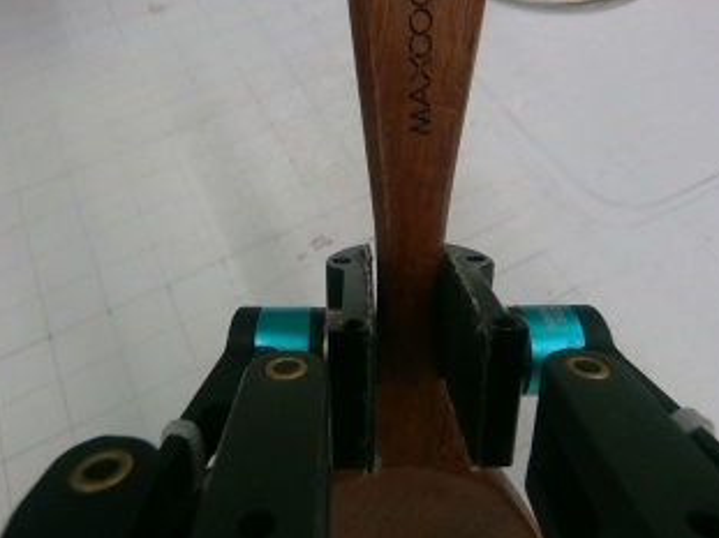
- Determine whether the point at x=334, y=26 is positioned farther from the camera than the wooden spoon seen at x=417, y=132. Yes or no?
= Yes.
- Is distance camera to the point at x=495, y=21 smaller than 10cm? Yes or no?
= No.
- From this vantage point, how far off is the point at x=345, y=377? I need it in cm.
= 7.7
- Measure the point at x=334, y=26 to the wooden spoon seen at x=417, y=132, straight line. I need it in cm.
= 22.0
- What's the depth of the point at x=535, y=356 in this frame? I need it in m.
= 0.077
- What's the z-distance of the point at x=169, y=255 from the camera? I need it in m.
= 0.209
